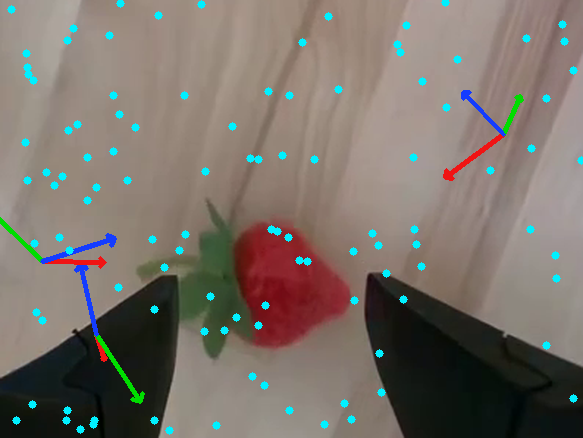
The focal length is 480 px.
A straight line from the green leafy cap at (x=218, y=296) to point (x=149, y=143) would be 5.0 cm long.
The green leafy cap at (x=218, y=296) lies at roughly 13.5 cm from the camera.
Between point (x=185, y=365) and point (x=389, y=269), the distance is 6.6 cm.
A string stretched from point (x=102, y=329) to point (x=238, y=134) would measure 8.0 cm.
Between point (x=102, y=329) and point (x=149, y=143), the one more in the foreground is point (x=102, y=329).
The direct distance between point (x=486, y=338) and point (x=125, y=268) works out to 10.3 cm.
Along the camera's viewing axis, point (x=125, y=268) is 14.1 cm out.
